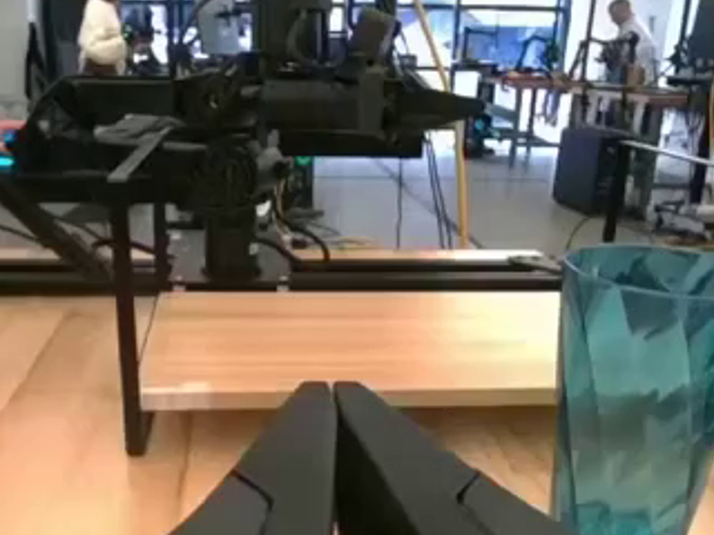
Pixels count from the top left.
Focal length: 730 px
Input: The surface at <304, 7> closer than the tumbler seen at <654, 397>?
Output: No.
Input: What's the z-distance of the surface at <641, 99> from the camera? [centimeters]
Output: Approx. 462.4cm.
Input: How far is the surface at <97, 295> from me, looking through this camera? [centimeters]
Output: Approx. 71.1cm.
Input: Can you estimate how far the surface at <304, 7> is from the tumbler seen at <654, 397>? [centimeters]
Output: Approx. 44.7cm.
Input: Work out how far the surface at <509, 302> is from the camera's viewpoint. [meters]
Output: Approx. 0.639m.
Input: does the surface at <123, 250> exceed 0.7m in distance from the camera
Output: No.
